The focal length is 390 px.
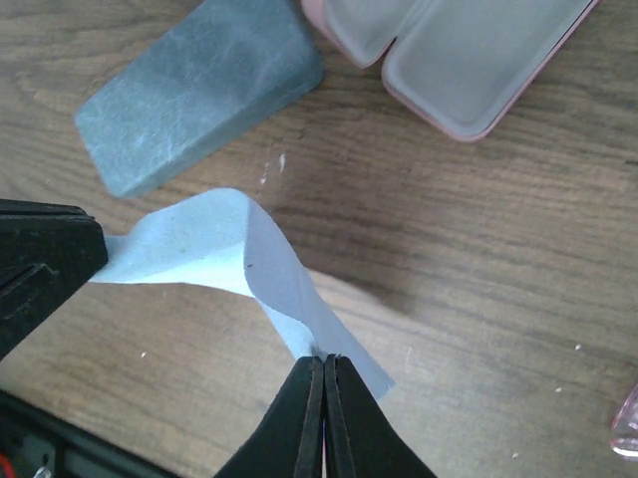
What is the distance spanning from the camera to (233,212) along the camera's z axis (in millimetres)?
106

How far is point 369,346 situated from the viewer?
25.0 cm

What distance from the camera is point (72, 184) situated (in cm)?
30.7

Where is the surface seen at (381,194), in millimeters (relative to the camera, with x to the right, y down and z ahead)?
(39, -27, 236)

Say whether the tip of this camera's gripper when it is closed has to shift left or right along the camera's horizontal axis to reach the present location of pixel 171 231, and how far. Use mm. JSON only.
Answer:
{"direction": "left", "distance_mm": 43}

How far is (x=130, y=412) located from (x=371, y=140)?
28.9 cm

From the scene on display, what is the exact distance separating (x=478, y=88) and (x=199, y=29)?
16.0 centimetres

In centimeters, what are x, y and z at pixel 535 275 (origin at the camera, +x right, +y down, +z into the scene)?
(12.2, 2.0, 21.6)

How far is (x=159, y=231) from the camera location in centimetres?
11.3

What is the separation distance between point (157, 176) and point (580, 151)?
24.8 centimetres

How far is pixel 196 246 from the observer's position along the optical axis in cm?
10.7

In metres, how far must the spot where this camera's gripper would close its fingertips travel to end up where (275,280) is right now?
0.029

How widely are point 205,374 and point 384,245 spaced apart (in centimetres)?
16.7

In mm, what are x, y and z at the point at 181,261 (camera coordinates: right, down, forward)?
(-38, 6, 108)

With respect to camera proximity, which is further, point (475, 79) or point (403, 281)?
point (403, 281)

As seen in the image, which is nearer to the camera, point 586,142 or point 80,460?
point 586,142

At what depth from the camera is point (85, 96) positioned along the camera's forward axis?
0.292 m

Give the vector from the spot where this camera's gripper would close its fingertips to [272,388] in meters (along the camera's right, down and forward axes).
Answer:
(-0.033, 0.072, 0.181)

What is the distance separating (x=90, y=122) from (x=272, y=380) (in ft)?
0.699

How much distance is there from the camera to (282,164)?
25.2 centimetres

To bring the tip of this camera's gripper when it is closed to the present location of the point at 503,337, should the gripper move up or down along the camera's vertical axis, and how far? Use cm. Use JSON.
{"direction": "down", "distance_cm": 2.3}

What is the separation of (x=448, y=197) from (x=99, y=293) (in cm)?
27.5

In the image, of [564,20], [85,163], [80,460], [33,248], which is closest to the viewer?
[33,248]

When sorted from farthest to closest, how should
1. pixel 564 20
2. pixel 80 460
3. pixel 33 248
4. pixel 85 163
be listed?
pixel 80 460 > pixel 85 163 > pixel 564 20 > pixel 33 248

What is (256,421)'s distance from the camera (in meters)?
0.283

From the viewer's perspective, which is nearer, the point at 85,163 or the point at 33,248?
the point at 33,248

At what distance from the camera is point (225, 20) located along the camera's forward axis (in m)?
0.215
